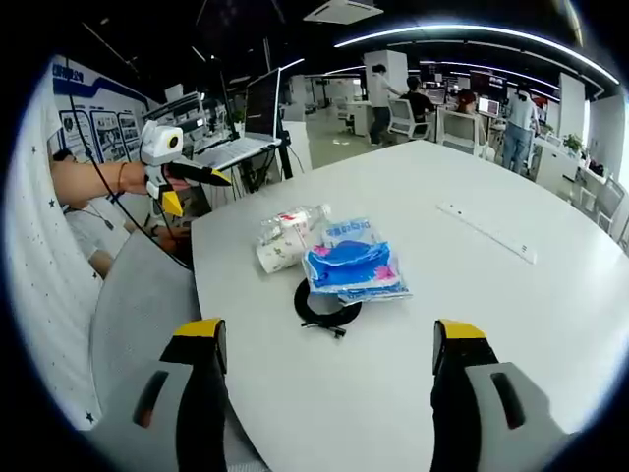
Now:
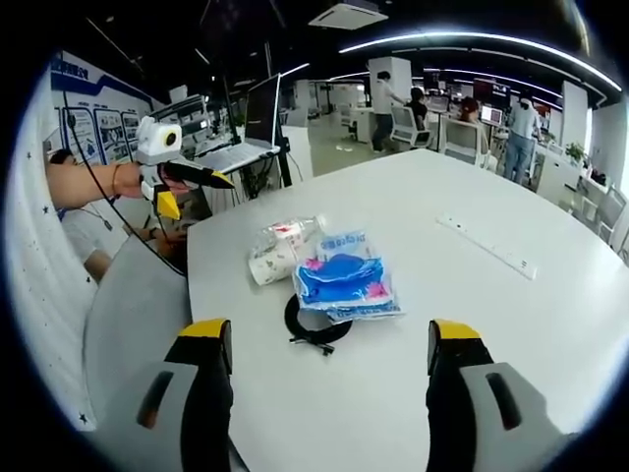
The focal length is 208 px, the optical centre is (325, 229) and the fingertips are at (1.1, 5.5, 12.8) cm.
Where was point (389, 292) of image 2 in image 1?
[396, 274]
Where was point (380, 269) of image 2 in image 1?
[387, 253]
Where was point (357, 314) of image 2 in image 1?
[366, 295]
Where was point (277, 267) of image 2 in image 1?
[285, 255]
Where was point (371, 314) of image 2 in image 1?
[380, 295]
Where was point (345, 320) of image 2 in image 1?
[356, 301]
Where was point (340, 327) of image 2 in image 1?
[351, 309]
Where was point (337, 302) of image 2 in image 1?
[347, 285]
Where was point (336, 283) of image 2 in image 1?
[345, 267]
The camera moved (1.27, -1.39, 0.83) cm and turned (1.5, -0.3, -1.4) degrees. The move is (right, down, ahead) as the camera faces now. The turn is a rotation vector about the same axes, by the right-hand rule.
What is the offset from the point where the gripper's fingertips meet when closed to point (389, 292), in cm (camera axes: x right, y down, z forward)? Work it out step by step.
Match in image 1: (396, 274)
Lens distortion: too large to triangulate
Depth ≈ 28.2 cm
Right of the camera ≈ 9.4 cm
Down from the camera ≈ 9.2 cm
Offset = (right, down, depth) − fingertips = (9.4, 9.2, 28.2) − (1.1, 5.5, 12.8) = (8.3, 3.7, 15.4) cm
Is that point where the fingertips would close? no
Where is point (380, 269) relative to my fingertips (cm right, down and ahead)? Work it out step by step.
Match in image 1: (387, 253)
Lens distortion: small
Without the rotation = (387, 253) rotated by (-1.5, 0.3, 1.4) degrees = (388, 260)
Shift in y = 260 − 269 = -9 px, too small to triangulate
Depth ≈ 29.5 cm
Right of the camera ≈ 8.2 cm
Down from the camera ≈ 6.0 cm
Offset = (right, down, depth) − fingertips = (8.2, 6.0, 29.5) − (1.1, 5.5, 12.8) = (7.1, 0.5, 16.7) cm
Is that point where the fingertips would close? no
